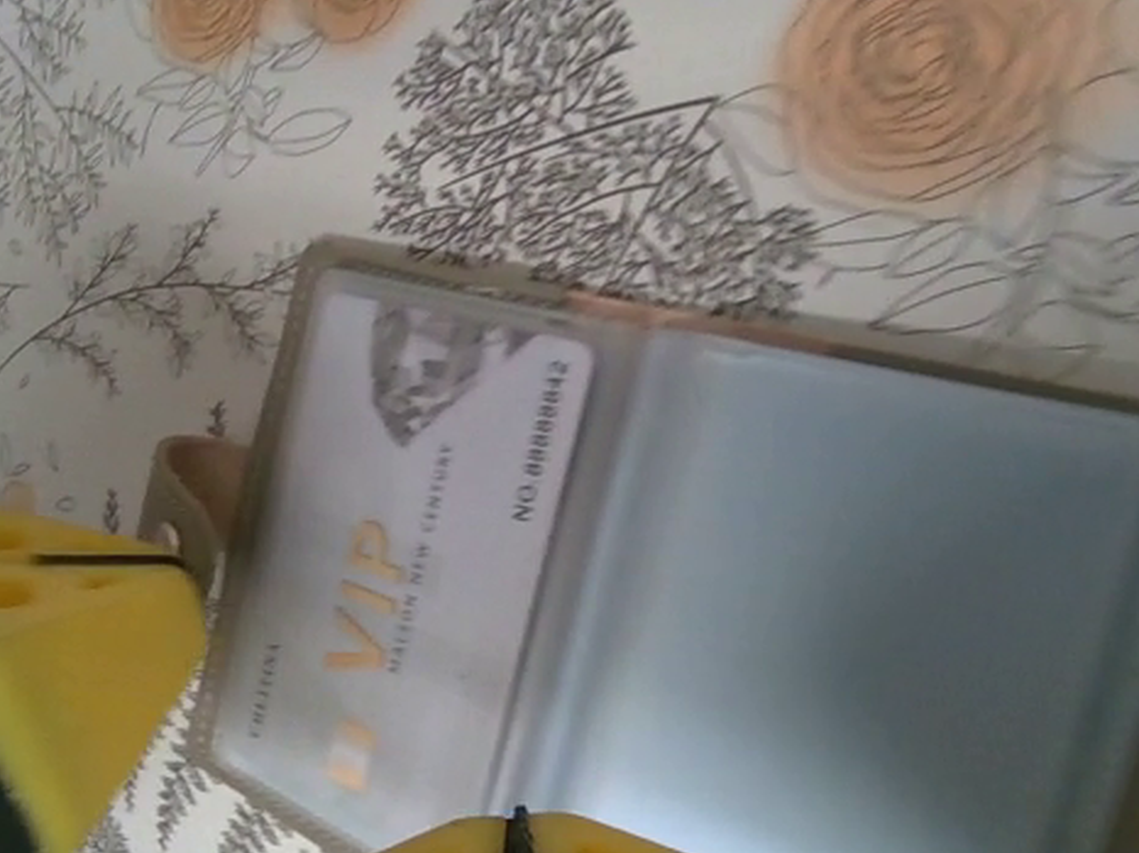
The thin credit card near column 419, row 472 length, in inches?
Along its longest axis, the thin credit card near column 419, row 472 measures 3.6 inches.

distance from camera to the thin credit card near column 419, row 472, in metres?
The z-distance from the camera to the thin credit card near column 419, row 472 is 0.164 metres.

